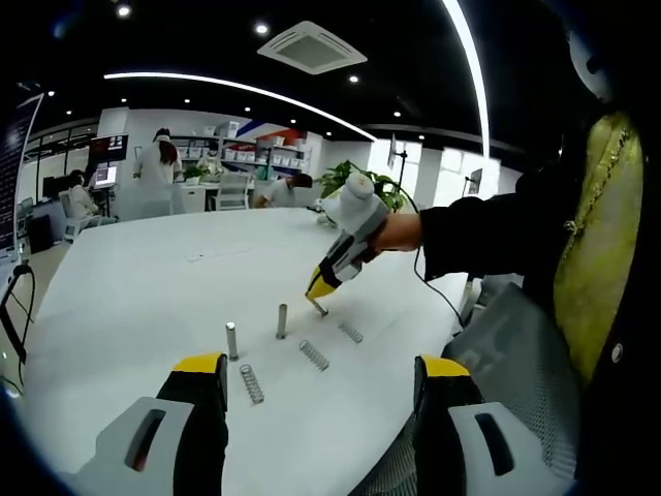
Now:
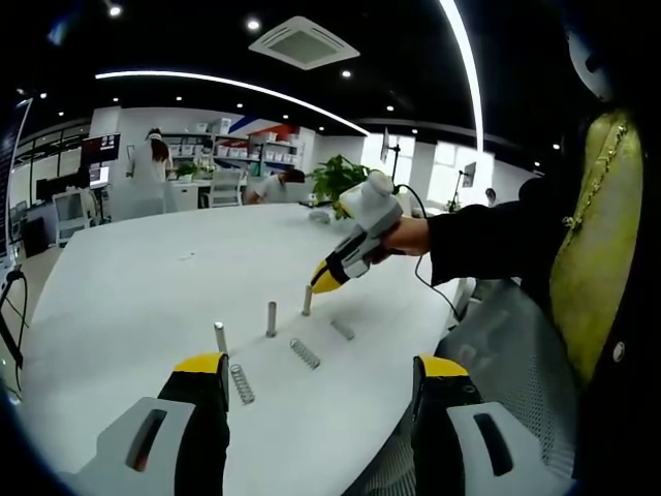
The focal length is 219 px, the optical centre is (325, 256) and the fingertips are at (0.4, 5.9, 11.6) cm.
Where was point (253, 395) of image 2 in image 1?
[262, 396]
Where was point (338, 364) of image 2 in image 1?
[345, 366]
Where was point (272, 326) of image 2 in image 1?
[282, 327]
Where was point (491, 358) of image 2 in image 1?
[494, 363]
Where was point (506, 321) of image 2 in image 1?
[510, 326]
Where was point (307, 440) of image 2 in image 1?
[314, 441]
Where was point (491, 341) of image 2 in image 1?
[494, 345]
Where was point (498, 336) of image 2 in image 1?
[502, 339]
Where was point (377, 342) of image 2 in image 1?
[383, 344]
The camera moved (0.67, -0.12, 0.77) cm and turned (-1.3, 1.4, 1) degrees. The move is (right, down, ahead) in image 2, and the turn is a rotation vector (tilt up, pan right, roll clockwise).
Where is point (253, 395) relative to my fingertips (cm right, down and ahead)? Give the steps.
Same point in image 1: (262, 396)
Lens distortion: too large to triangulate
Depth by eye ~ 20.7 cm
Right of the camera ~ -8.4 cm
Down from the camera ~ 16.1 cm
From the fingertips = (right, down, depth) - fingertips = (-8.4, 16.1, 20.7) - (0.4, 5.9, 11.6) = (-8.8, 10.2, 9.1) cm
Between the fingers? no
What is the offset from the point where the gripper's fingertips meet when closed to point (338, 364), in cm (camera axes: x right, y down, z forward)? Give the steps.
Same point in image 1: (345, 366)
Lens distortion: small
Corrected for the turn = (345, 366) rotated by (1.3, -1.4, -1) degrees = (341, 359)
Parallax in y = 359 - 364 = -5 px, too small to triangulate
Depth by eye ~ 28.0 cm
Right of the camera ~ 1.8 cm
Down from the camera ~ 15.0 cm
From the fingertips = (right, down, depth) - fingertips = (1.8, 15.0, 28.0) - (0.4, 5.9, 11.6) = (1.4, 9.1, 16.4) cm
Between the fingers? no
